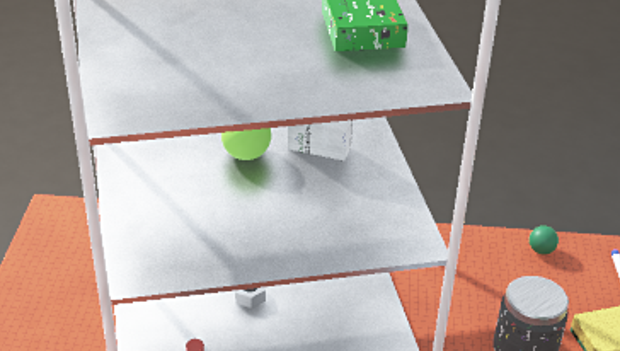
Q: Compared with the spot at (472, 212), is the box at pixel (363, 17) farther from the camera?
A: no
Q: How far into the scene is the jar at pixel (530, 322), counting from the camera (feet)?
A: About 3.8 ft.
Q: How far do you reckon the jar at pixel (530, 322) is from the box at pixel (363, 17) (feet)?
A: About 1.4 ft.
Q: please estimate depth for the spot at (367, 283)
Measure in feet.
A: Roughly 4.3 ft.
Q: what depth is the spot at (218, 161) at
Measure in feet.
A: Around 3.9 ft.
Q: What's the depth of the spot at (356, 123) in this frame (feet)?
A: Its depth is about 4.1 ft.
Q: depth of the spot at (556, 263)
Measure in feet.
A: I'd say 4.5 ft.
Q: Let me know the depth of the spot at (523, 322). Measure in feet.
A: The depth is 3.8 ft.
